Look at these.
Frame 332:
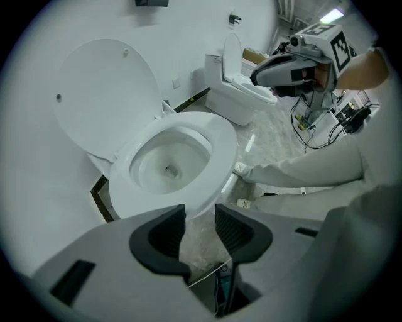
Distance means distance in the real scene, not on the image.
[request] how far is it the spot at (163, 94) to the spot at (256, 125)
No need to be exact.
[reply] ~110 centimeters
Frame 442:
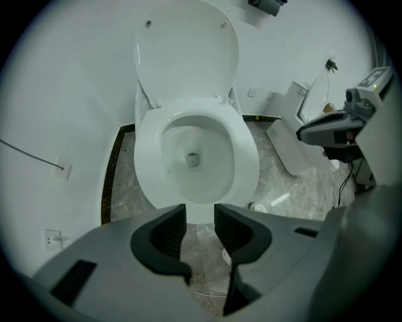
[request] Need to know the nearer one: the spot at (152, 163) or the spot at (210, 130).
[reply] the spot at (152, 163)
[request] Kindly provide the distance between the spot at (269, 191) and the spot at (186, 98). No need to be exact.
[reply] ~84 centimeters
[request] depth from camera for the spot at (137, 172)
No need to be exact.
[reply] ~21 centimeters
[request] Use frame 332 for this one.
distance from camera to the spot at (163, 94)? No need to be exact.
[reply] ~71 centimeters
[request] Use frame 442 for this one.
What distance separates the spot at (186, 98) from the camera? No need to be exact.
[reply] ~34 centimeters
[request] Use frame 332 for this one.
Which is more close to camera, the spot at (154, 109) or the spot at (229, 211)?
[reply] the spot at (229, 211)
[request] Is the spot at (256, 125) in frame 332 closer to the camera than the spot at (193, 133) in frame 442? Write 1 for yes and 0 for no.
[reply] 0
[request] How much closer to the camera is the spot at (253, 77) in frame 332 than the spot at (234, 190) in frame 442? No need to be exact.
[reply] 12 centimeters
